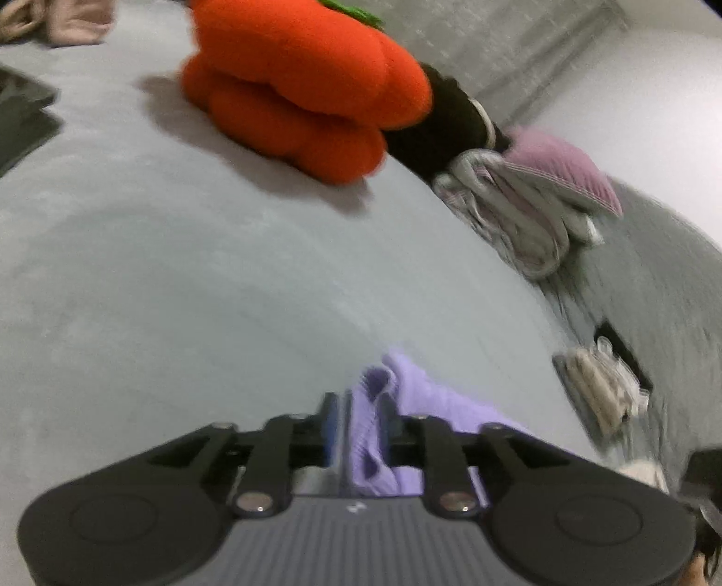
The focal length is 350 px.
Is the separation between the surface at x=510, y=293 and the camera under 200 centimetres?
Answer:
yes
I want to know how far the surface at x=281, y=286 is from the surface at x=480, y=577. Report lengths in cm. A rough figure will do. Say it as you would aloud.
Answer:
twenty-four centimetres
distance from camera to the surface at x=295, y=339 (cm)? A rough figure will do. Say it as you would aloud.
Answer:
twenty-three centimetres
What's the z-distance of the surface at x=222, y=198 from the camera (cm)? A rough figure will do. Say it as you would aloud.
Answer:
twenty-nine centimetres
Which one is deeper in the image, the surface at x=490, y=437 or the surface at x=371, y=50?
Answer:
the surface at x=371, y=50
